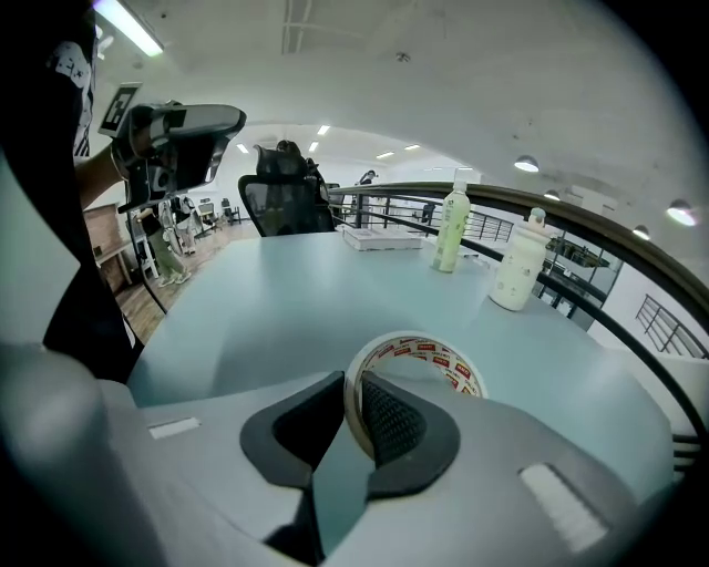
Depth estimate for the table @ 255,299, please. [inches] No need to be exact.
11 inches.
i need the depth for the spot at pixel 462,282
[inches] No need to be exact.
14 inches.
How far would I have to move to get from the spot at pixel 462,282 to the table @ 255,299 in a straight line? [inches] No need to be exact.
17 inches.
the depth at the spot at pixel 475,178? [inches] No need to be exact.
153 inches.
From the spot at pixel 301,350, how far is the spot at pixel 452,265? [inches] No need to be exact.
16 inches.
